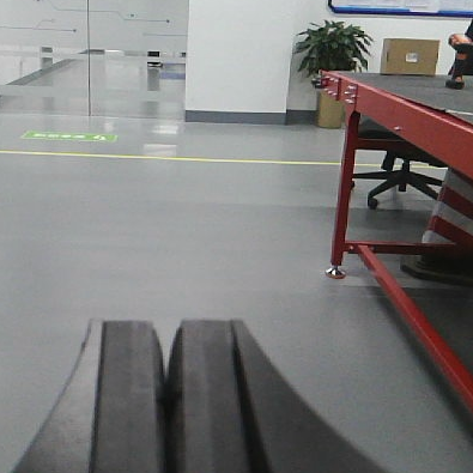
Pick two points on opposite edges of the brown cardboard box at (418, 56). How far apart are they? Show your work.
Physical size ≈ 23.7 cm
Edge pixels: (383, 55), (438, 57)
Size in pixels = sqrt((438 - 383)^2 + (57 - 55)^2) = 55 px
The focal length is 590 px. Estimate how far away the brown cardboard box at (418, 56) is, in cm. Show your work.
Distance = focal length * physical size / size in pixels = 590 * 23.7 / 55 = 254.2 cm
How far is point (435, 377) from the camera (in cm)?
171.5
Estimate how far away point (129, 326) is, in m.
0.112
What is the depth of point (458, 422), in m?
1.533
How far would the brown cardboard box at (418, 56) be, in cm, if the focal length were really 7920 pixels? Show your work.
Distance = focal length * physical size / size in pixels = 7920 * 23.7 / 55 = 3412.8 cm
